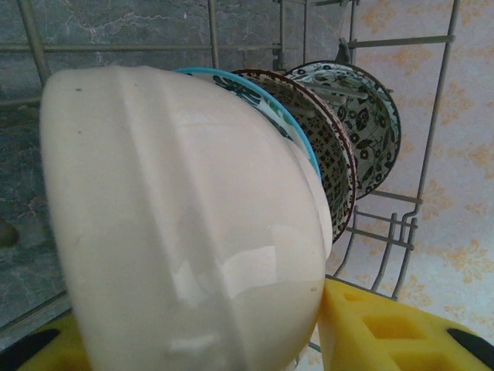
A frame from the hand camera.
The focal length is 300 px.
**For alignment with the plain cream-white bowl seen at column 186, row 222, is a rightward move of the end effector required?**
No

